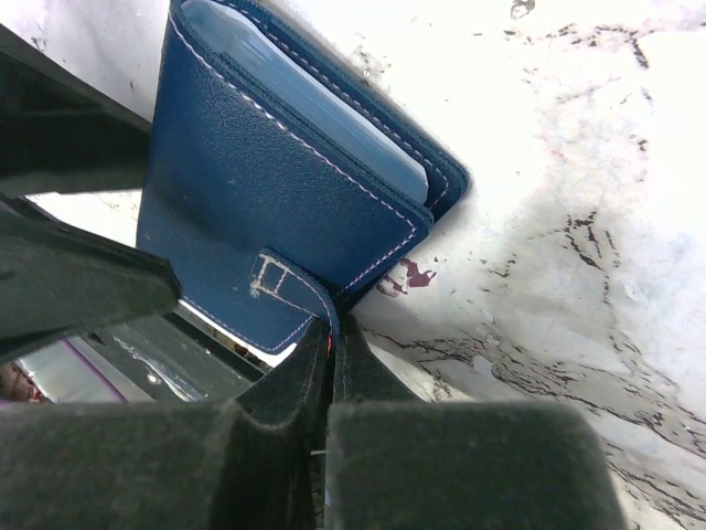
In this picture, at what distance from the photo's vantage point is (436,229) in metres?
0.11

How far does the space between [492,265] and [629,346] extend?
0.114 ft

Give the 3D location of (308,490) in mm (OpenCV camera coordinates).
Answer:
(-7, 33, 63)

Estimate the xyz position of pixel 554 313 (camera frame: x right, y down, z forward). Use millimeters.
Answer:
(47, 11, 102)

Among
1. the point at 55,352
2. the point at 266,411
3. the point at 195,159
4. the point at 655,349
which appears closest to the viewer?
the point at 266,411

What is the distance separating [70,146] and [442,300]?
12.5cm

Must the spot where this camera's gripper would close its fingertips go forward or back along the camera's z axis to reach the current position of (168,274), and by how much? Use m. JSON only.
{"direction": "back", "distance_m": 0.039}

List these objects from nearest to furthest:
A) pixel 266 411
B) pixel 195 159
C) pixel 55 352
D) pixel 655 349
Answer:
pixel 266 411
pixel 655 349
pixel 195 159
pixel 55 352

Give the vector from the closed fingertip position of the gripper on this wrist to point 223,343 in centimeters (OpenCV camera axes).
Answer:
(-7.0, 2.4, 9.6)

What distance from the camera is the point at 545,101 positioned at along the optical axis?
80 mm

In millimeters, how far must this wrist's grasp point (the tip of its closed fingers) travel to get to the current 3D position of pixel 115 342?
256

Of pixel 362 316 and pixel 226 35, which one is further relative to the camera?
pixel 362 316

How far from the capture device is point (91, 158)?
139 mm

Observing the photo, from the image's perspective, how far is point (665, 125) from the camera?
0.07 meters

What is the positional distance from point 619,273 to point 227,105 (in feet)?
0.31

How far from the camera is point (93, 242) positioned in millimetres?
99

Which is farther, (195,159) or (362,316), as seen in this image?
(362,316)

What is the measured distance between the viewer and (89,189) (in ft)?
0.48

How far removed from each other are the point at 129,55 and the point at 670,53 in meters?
0.15

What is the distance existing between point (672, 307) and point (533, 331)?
3.1cm

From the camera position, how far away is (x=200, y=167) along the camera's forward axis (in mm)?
118

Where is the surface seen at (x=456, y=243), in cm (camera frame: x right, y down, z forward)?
(2.5, -0.6, 10.8)

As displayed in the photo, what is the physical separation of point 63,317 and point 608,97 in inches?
5.01

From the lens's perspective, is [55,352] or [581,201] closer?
[581,201]

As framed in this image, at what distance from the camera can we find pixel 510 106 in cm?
8.4

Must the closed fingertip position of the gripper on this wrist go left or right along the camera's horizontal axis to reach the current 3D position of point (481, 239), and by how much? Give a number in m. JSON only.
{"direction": "right", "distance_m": 0.036}

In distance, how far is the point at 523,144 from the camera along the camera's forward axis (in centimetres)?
8.7
